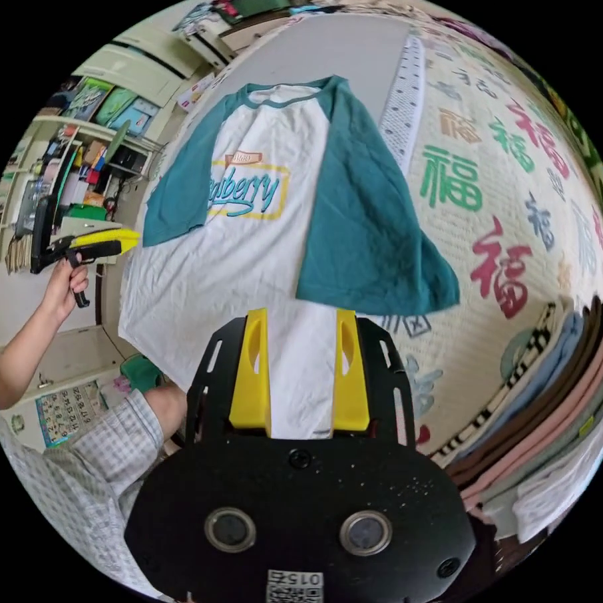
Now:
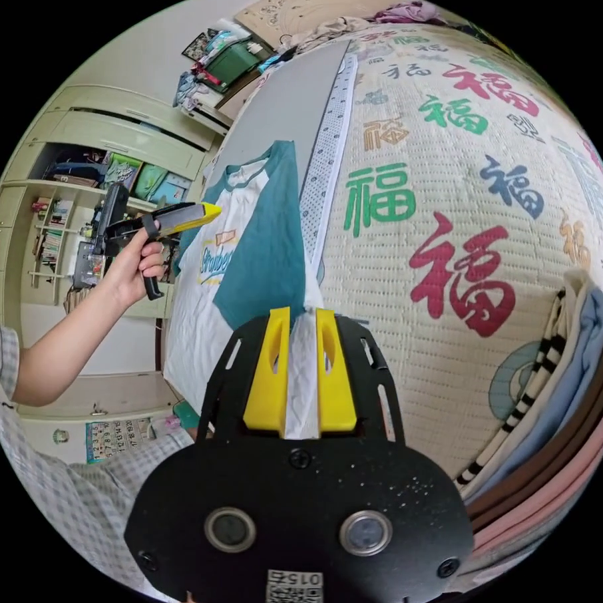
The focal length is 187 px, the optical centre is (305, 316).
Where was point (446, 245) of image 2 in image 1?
[497, 244]
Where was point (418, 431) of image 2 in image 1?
[454, 386]
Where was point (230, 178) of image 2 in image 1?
[253, 95]
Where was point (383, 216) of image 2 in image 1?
[456, 199]
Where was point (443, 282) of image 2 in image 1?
[492, 272]
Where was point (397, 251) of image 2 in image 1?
[464, 234]
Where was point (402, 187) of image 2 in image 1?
[473, 183]
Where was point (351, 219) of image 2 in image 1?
[427, 188]
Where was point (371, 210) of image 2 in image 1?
[446, 189]
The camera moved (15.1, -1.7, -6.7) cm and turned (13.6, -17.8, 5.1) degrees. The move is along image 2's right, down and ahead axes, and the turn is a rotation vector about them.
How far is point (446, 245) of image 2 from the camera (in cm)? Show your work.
Same point in image 1: (497, 244)
Lens distortion: too large to triangulate
Depth by eye: about 16.8 cm
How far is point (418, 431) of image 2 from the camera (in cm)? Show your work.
Same point in image 1: (454, 386)
Lens distortion: too large to triangulate
Depth by eye: about 17.7 cm
